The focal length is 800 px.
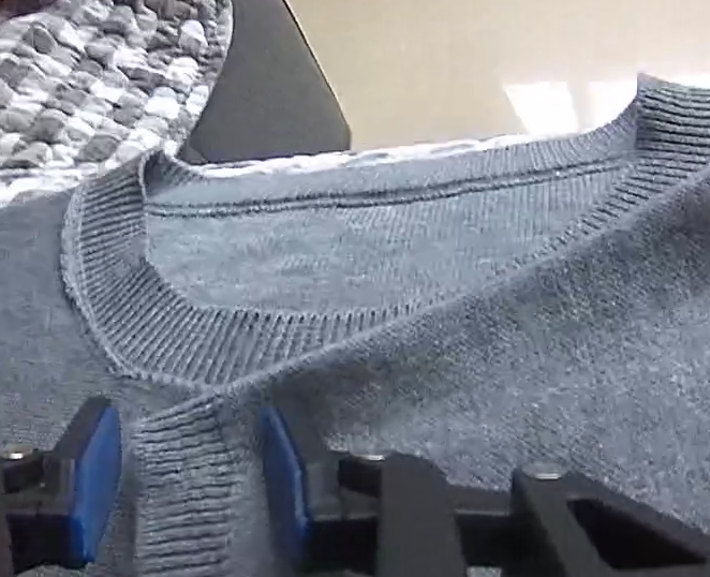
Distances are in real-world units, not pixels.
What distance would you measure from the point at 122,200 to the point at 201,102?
195 millimetres

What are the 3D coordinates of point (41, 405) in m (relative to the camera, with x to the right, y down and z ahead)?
(-0.079, 0.031, 0.190)

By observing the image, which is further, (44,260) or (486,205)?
(44,260)

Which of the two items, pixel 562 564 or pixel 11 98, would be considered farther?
pixel 11 98

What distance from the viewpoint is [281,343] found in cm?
17.7

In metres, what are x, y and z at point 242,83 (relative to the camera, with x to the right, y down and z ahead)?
(-0.080, -0.150, 0.566)

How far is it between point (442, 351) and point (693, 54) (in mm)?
706

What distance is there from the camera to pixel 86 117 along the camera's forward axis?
38.5cm

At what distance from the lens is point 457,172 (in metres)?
0.204

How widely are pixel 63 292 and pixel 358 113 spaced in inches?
26.99

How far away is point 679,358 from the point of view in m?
0.135

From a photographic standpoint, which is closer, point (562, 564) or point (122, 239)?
point (562, 564)

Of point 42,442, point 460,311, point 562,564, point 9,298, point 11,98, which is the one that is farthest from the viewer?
point 11,98

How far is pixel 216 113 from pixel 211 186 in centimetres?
31.6

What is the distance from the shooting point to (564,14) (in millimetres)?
837

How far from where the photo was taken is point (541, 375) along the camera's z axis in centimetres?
14.4

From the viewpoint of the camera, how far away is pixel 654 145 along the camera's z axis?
182 mm

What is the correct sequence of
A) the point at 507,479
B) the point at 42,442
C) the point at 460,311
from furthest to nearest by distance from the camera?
the point at 42,442 → the point at 460,311 → the point at 507,479

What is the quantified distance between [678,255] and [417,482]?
0.081 metres

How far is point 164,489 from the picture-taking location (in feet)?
0.518

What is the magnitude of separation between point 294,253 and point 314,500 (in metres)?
0.106

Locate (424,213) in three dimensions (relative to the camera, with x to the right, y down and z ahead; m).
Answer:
(0.017, -0.018, 0.195)

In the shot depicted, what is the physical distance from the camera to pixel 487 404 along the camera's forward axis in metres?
0.144
